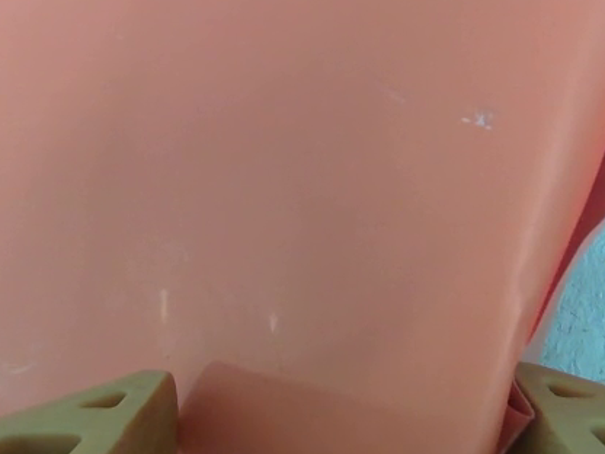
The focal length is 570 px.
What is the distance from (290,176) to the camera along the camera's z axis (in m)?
0.09

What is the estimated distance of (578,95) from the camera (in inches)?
2.77

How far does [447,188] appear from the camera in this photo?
0.253 feet

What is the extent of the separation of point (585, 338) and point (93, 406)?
0.11 m

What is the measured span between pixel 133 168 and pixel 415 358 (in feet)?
0.20

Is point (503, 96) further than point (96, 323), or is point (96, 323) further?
point (96, 323)

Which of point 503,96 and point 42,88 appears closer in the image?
point 503,96

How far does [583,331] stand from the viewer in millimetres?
134

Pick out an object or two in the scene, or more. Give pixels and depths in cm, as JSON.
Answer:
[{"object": "bright orange paper", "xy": [303, 101], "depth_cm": 8.8}]

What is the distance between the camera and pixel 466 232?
0.248 ft

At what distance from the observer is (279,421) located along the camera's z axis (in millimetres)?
86

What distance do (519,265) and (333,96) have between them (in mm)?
37

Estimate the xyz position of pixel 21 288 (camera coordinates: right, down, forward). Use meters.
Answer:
(-0.056, 0.012, 0.116)

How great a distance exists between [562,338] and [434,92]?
0.280ft

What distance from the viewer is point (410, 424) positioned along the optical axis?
77 millimetres

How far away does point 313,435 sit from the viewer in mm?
83

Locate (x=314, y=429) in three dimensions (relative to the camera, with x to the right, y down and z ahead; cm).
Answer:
(0.2, 2.9, 8.3)

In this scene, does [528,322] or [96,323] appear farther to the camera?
[96,323]
